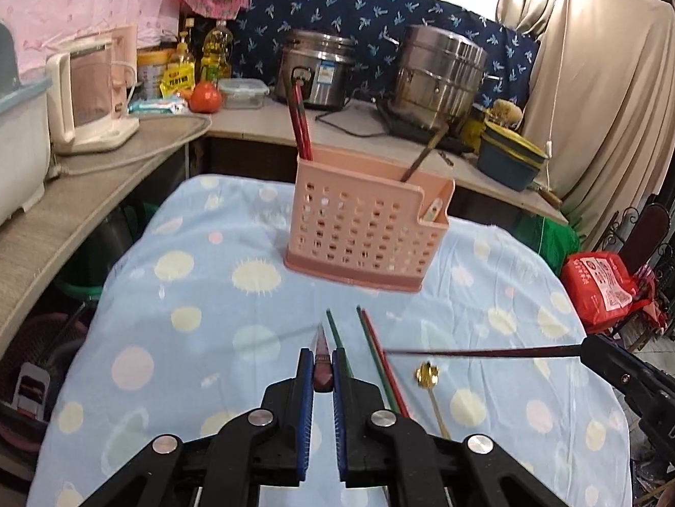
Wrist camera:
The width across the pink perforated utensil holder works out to 18.0 cm.
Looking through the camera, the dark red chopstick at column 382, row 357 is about 32.2 cm away.
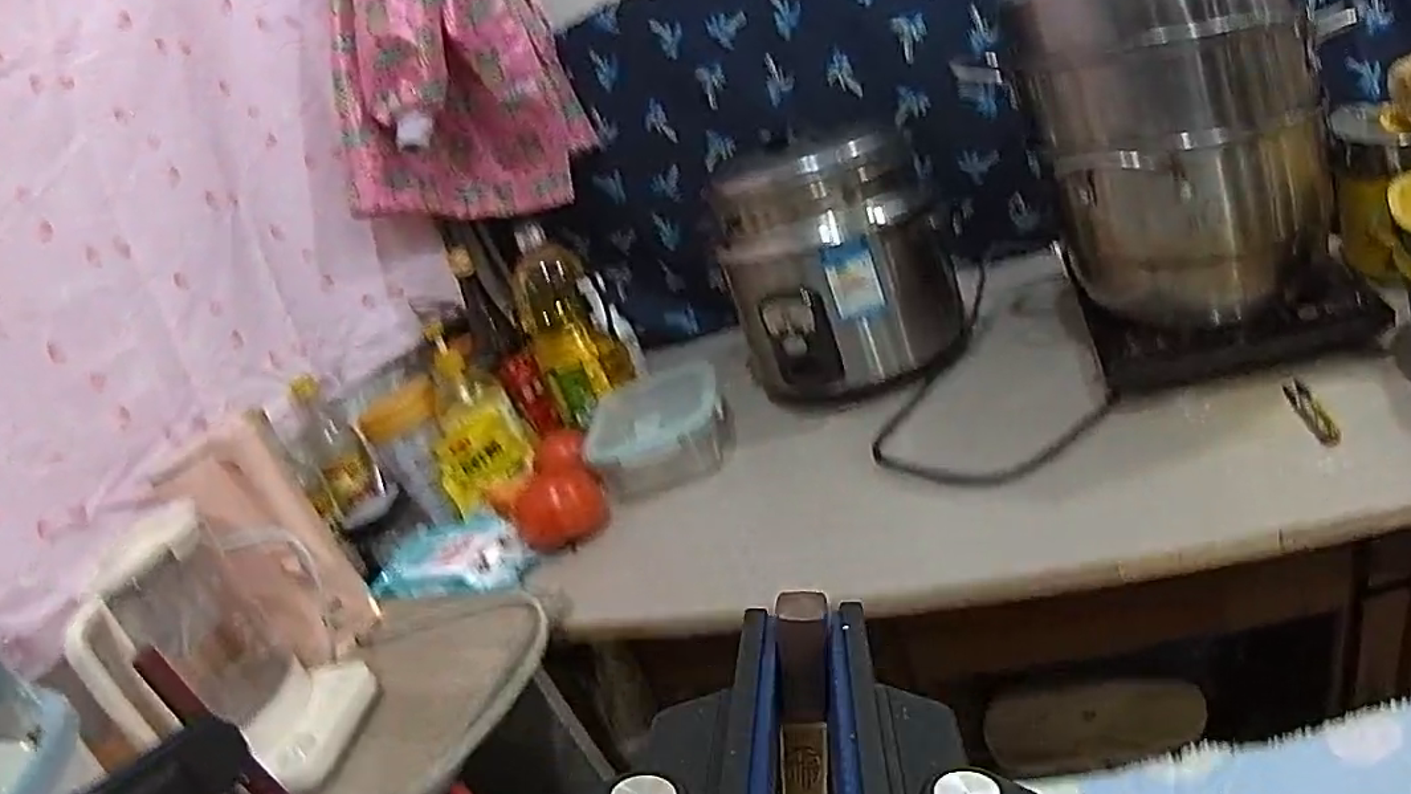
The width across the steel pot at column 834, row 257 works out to 22.6 cm.
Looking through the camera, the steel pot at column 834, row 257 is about 78.8 cm away.
